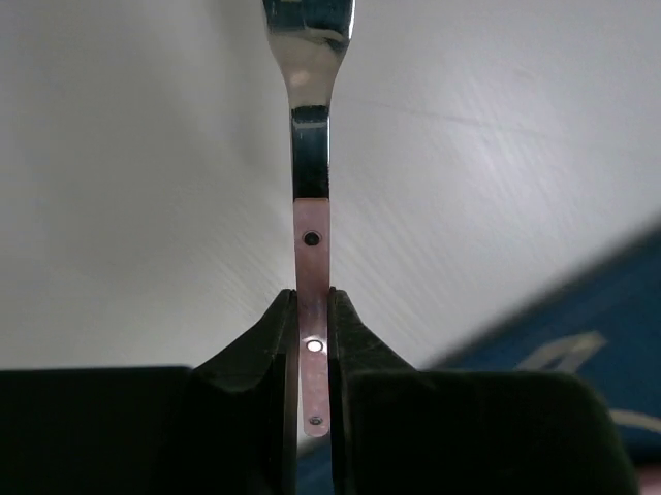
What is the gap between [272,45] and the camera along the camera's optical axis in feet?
0.343

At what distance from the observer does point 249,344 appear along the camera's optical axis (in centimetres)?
9.2

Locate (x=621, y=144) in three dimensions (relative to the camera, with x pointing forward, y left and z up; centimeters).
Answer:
(17.9, -12.9, 4.9)

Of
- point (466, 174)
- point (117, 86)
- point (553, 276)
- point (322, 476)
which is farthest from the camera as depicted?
point (322, 476)

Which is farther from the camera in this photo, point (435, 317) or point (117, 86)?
point (435, 317)

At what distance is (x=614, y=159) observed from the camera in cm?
18.2

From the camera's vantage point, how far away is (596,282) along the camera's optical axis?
0.677ft

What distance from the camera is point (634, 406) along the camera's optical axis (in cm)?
24.4

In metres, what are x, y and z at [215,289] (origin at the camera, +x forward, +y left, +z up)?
(0.196, 0.057, -0.017)

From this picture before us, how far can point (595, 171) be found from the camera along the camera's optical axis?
0.603 feet

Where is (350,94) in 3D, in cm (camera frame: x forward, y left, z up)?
(16.4, -0.7, 6.5)

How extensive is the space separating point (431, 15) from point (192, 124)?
103 millimetres

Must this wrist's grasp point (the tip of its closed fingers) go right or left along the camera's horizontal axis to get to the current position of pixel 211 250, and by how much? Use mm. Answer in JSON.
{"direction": "left", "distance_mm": 51}

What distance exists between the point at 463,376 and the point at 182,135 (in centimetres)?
16.3

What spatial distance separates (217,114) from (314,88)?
7.1cm

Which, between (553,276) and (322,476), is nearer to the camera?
(553,276)

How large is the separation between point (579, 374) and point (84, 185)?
27.6 centimetres

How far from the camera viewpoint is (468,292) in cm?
20.6

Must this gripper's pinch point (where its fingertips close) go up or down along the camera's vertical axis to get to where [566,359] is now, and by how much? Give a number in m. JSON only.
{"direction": "down", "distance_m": 0.044}

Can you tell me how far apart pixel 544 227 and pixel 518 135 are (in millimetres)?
48

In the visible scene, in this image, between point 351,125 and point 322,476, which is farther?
point 322,476

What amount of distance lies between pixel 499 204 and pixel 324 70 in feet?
0.382

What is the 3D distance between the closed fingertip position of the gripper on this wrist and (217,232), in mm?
64

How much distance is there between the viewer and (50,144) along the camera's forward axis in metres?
0.165

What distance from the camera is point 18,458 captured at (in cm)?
3.0

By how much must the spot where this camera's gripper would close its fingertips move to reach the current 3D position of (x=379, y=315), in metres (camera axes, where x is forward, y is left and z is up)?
(0.059, -0.030, -0.016)

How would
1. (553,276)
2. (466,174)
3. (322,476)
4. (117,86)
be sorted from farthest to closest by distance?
1. (322,476)
2. (553,276)
3. (466,174)
4. (117,86)
